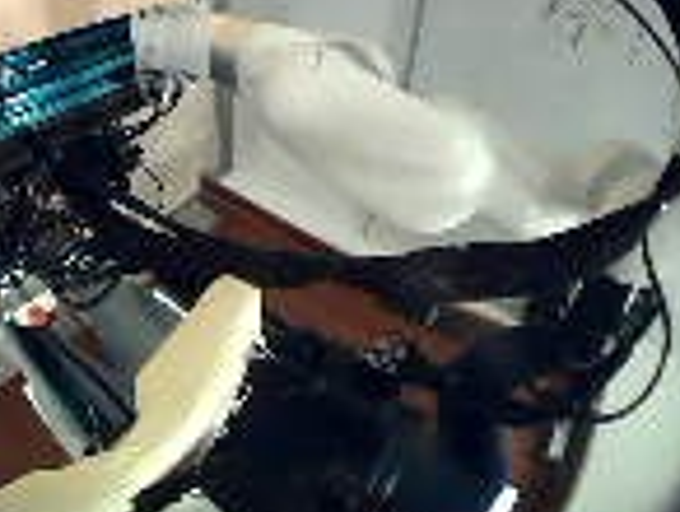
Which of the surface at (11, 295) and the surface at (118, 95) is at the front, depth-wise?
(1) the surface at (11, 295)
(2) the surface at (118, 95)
(2) the surface at (118, 95)
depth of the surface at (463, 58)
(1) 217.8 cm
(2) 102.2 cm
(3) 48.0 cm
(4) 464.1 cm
(2) 102.2 cm
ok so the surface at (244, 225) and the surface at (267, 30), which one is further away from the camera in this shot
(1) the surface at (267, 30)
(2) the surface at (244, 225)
(2) the surface at (244, 225)
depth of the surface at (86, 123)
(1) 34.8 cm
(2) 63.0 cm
(1) 34.8 cm
